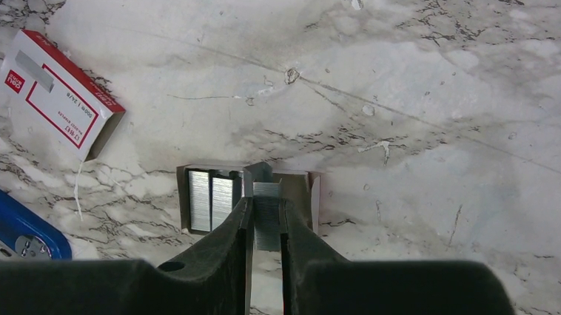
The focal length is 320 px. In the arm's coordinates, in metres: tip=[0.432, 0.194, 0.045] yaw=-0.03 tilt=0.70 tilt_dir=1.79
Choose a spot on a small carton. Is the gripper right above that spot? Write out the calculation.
Small carton: pixel (46, 84)
Where the gripper would land: (281, 188)
Gap right in the picture ≈ -0.131 m
Gap up in the picture ≈ 0.058 m
Picture right, in the arm's axes = (cos(yaw), sin(yaw)) = (cos(-0.03), sin(-0.03)) = (1.000, -0.030)
Picture up, in the arm's axes = (-sin(yaw), cos(yaw)) = (0.030, 1.000)
Move = gap right * picture right + gap up * picture up = -0.131 * (1.000, -0.030) + 0.058 * (0.030, 1.000) = (-0.129, 0.062) m
New position = tip + move = (0.432, 0.194) + (-0.129, 0.062) = (0.303, 0.256) m
Length of the move = sqrt((-0.129)^2 + 0.062^2) = 0.143 m
Lined up (within 0.02 m)? 0.143 >= 0.02, so no
